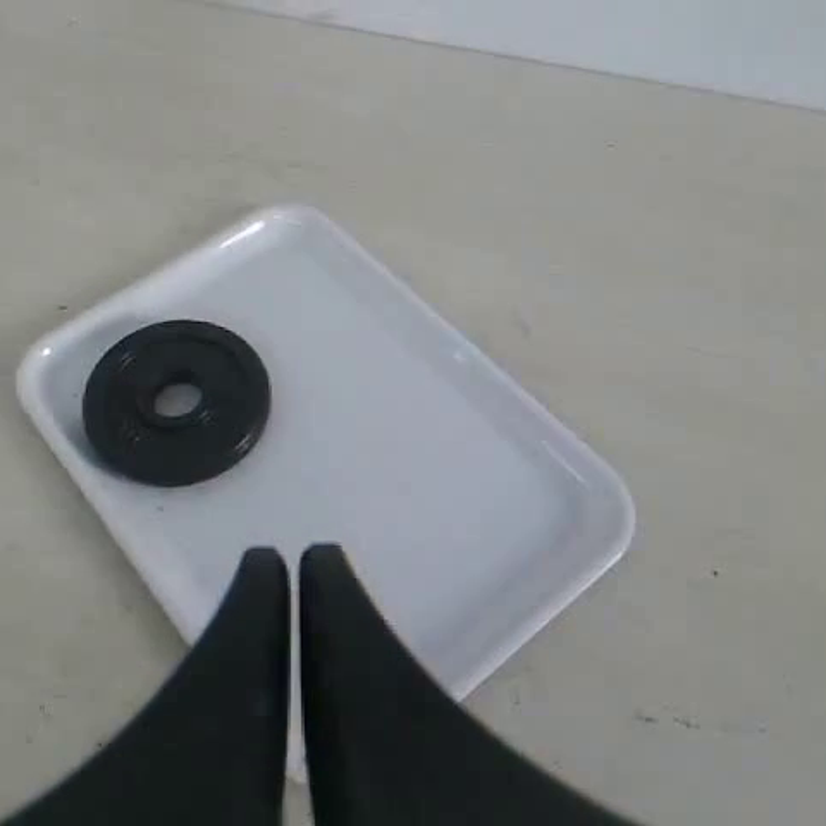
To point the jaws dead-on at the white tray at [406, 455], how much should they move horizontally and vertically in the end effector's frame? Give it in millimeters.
55 to the right; 104 down
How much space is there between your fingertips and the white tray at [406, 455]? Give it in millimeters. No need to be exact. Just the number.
288
